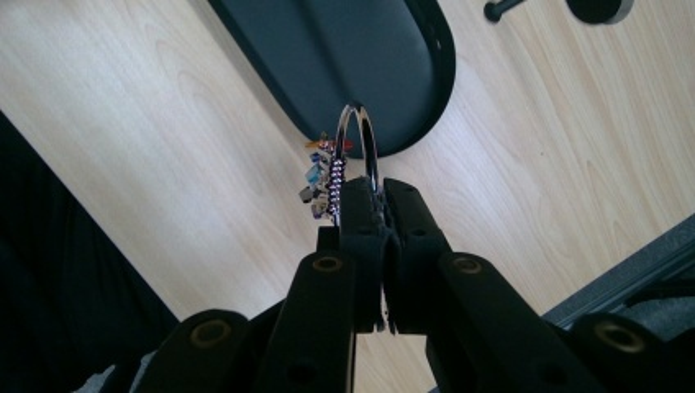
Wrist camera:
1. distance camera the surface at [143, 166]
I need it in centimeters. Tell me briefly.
The distance from the camera to the surface at [143, 166] is 31.6 cm.
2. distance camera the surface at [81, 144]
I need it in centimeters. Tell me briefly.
The distance from the camera to the surface at [81, 144] is 30.7 cm.
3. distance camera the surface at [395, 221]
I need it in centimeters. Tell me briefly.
The distance from the camera to the surface at [395, 221] is 9.0 cm.
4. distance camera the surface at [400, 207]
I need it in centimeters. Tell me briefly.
The distance from the camera to the surface at [400, 207] is 9.4 cm.
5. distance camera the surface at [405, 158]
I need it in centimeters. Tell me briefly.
The distance from the camera to the surface at [405, 158] is 34.0 cm.
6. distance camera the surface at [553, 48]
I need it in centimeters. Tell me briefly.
The distance from the camera to the surface at [553, 48] is 33.8 cm.
